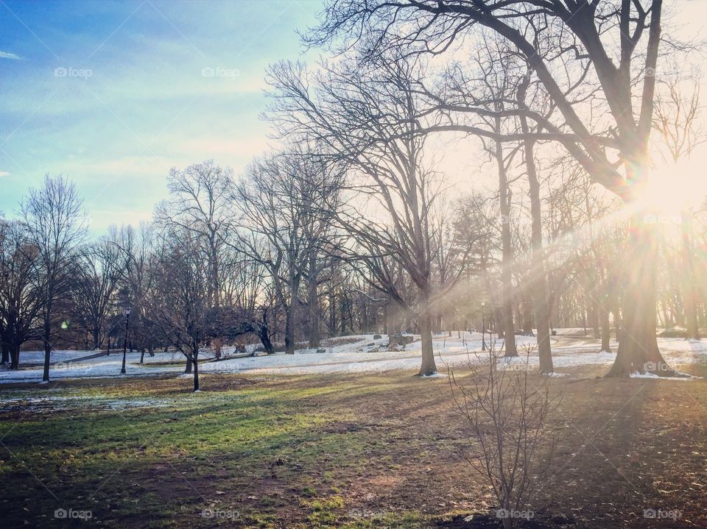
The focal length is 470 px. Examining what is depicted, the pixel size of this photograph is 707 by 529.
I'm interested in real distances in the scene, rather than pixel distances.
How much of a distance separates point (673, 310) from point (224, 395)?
6424 cm

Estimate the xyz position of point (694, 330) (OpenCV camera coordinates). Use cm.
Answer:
(2213, 431, 3039)

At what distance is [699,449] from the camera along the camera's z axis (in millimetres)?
5594

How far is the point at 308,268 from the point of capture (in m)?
40.2

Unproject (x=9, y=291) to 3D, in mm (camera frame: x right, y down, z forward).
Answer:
(-22087, 1752, 30078)

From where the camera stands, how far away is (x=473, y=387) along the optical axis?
492 inches

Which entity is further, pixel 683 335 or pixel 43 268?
pixel 683 335

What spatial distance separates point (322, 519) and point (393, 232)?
14.9 meters

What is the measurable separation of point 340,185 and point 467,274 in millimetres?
25468

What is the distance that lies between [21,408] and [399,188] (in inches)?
512

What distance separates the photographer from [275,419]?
9.77 m

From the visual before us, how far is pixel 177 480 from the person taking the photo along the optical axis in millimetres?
5758

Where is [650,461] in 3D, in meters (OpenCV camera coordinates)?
(3.36, 2.23, 5.30)

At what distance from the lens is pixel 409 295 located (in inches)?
1340

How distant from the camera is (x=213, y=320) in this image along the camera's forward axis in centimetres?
2064

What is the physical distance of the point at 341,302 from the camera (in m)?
21.7

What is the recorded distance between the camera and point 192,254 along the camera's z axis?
20969mm

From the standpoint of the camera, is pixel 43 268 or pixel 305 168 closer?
pixel 305 168

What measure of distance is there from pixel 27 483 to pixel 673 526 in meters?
6.85

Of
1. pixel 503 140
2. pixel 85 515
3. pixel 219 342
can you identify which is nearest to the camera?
pixel 85 515

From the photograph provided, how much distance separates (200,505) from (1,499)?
2277 millimetres

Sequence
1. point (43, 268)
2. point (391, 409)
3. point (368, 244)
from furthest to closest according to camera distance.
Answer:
point (43, 268), point (368, 244), point (391, 409)
